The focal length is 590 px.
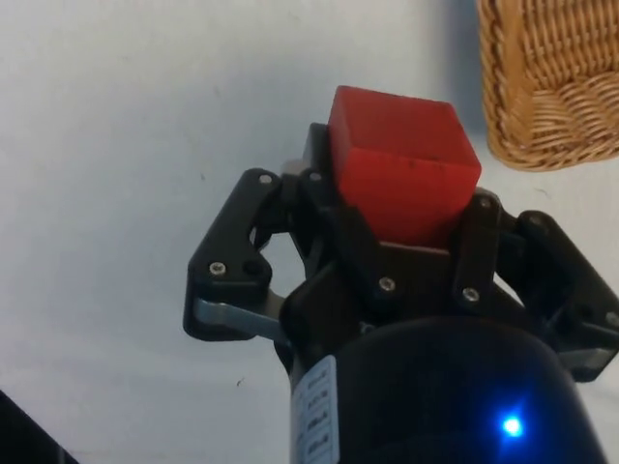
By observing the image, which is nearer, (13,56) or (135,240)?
(13,56)

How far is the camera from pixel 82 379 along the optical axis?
0.59 metres

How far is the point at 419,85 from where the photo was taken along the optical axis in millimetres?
395

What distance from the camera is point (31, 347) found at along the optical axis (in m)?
0.56

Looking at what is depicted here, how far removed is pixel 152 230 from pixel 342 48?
8.18 inches

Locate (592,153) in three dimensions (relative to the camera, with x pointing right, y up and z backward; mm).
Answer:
(169, 54, -358)

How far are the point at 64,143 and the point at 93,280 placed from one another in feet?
0.44

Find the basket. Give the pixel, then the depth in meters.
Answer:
(551, 77), 0.381 meters

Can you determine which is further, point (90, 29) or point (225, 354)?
point (225, 354)

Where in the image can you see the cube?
(400,163)

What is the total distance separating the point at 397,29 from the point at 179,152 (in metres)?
0.17

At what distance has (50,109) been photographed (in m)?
0.40

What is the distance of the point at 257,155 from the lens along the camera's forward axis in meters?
0.43

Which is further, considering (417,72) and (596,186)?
(596,186)

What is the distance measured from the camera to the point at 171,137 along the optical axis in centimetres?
41.6

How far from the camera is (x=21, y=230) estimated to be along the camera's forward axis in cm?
46.7

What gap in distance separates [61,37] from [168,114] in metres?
0.08

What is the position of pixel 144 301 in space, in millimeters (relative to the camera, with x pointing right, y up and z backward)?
(-147, -52, -521)

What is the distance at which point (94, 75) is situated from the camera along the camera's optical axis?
0.39m
